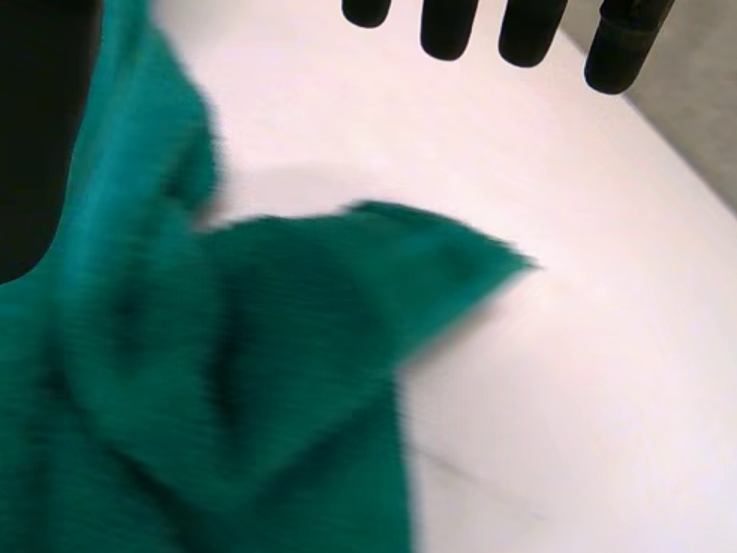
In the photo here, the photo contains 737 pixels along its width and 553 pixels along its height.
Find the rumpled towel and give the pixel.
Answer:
[174,400]

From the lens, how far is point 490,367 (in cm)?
28.7

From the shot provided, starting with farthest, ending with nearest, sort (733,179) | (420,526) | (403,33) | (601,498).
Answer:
(733,179)
(403,33)
(601,498)
(420,526)

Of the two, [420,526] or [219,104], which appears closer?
[420,526]

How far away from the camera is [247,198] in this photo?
10.90 inches

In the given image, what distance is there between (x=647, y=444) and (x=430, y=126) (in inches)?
8.98

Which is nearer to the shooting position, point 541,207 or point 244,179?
point 244,179

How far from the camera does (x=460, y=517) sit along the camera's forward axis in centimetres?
23.4

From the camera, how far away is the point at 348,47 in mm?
398

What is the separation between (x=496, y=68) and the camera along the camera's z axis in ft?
1.666

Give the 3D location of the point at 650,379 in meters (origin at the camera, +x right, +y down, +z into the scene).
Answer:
(0.163, 0.059, 0.349)

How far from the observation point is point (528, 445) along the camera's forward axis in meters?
0.272

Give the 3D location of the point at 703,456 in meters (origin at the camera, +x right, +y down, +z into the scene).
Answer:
(0.184, 0.099, 0.335)

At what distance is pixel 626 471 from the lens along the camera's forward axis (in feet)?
0.970

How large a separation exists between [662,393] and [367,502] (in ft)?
0.717

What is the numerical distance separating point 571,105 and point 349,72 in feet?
0.869

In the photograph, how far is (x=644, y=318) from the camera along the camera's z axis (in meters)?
0.386

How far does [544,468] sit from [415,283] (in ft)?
0.327
